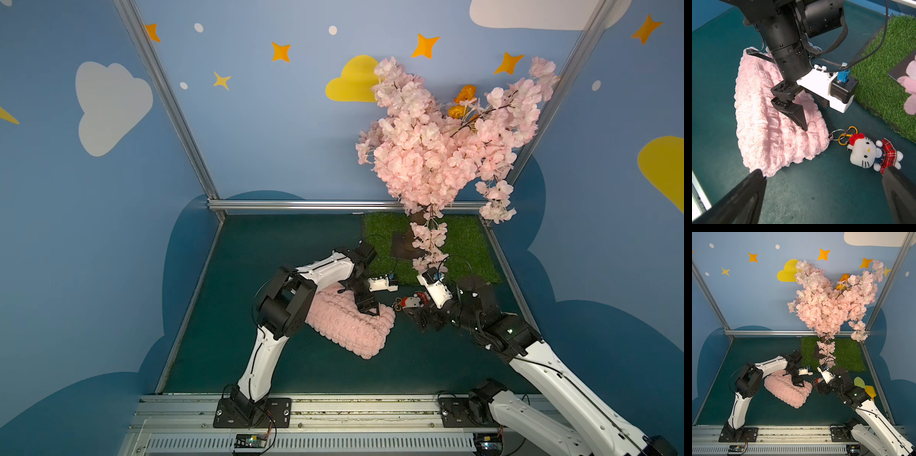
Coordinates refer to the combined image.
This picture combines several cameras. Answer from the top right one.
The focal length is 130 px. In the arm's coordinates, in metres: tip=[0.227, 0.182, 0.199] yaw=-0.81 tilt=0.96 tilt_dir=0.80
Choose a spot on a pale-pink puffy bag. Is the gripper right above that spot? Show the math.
Pale-pink puffy bag: pixel (767, 132)
Spot straight below the gripper: (825, 179)
Offset right in the image ≈ -0.109 m
Offset up in the image ≈ 0.073 m
Image right, in the arm's axes = (cos(yaw), sin(yaw)) = (cos(-0.81), sin(-0.81)) = (0.689, -0.724)
Image up, in the arm's axes = (-sin(yaw), cos(yaw)) = (0.724, 0.689)
Move = offset right · image right + offset up · image up = -0.109 · (0.689, -0.724) + 0.073 · (0.724, 0.689) = (-0.022, 0.129) m
Target = tip + move = (0.227, 0.182) + (-0.022, 0.129) = (0.205, 0.311) m
Length of the move = √((-0.022)² + 0.129²) = 0.131 m
Lined up (within 0.02 m)? 0.131 ≥ 0.02, so no
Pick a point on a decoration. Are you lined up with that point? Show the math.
Decoration: pixel (866, 153)
Spot straight below the gripper: (825, 179)
Offset right in the image ≈ 0.083 m
Offset up in the image ≈ 0.045 m
Image right, in the arm's axes = (cos(yaw), sin(yaw)) = (cos(-0.81), sin(-0.81)) = (0.689, -0.724)
Image up, in the arm's axes = (-sin(yaw), cos(yaw)) = (0.724, 0.689)
Move = offset right · image right + offset up · image up = 0.083 · (0.689, -0.724) + 0.045 · (0.724, 0.689) = (0.090, -0.029) m
Target = tip + move = (0.227, 0.182) + (0.090, -0.029) = (0.317, 0.153) m
Length of the move = √(0.090² + (-0.029)²) = 0.095 m
Lined up (within 0.02 m)? 0.095 ≥ 0.02, so no
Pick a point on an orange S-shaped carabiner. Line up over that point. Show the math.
Orange S-shaped carabiner: pixel (847, 135)
Spot straight below the gripper: (825, 179)
Offset right in the image ≈ 0.052 m
Offset up in the image ≈ 0.086 m
Image right, in the arm's axes = (cos(yaw), sin(yaw)) = (cos(-0.81), sin(-0.81)) = (0.689, -0.724)
Image up, in the arm's axes = (-sin(yaw), cos(yaw)) = (0.724, 0.689)
Move = offset right · image right + offset up · image up = 0.052 · (0.689, -0.724) + 0.086 · (0.724, 0.689) = (0.098, 0.022) m
Target = tip + move = (0.227, 0.182) + (0.098, 0.022) = (0.325, 0.204) m
Length of the move = √(0.098² + 0.022²) = 0.100 m
Already lined up (within 0.02 m)? 0.100 ≥ 0.02, so no
